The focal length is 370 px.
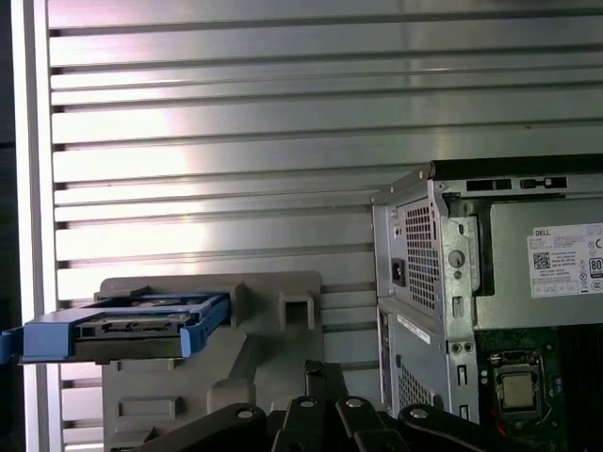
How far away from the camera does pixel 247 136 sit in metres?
0.382

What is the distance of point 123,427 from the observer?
0.357 meters

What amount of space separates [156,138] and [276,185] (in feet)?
0.432

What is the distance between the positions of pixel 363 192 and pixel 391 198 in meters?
0.070

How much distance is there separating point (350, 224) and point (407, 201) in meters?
0.085

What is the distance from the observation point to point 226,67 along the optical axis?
15.08 inches

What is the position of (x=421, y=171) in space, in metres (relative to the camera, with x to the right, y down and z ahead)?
(0.073, -0.036, 0.227)

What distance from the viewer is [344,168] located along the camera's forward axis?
0.383 meters

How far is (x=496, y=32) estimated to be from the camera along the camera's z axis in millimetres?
392

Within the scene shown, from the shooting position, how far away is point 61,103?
37.8 centimetres

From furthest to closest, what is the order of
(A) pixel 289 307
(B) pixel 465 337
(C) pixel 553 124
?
1. (C) pixel 553 124
2. (A) pixel 289 307
3. (B) pixel 465 337

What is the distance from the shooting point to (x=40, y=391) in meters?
0.369

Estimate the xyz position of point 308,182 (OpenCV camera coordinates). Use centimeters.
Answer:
(0.7, -5.0, 38.1)

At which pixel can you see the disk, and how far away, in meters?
[132, 325], 0.222 meters

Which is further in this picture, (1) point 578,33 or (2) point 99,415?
(1) point 578,33

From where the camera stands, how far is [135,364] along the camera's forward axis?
1.168 feet

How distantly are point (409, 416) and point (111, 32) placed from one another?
442 mm

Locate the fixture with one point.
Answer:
(274, 311)

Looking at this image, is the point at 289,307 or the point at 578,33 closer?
the point at 289,307
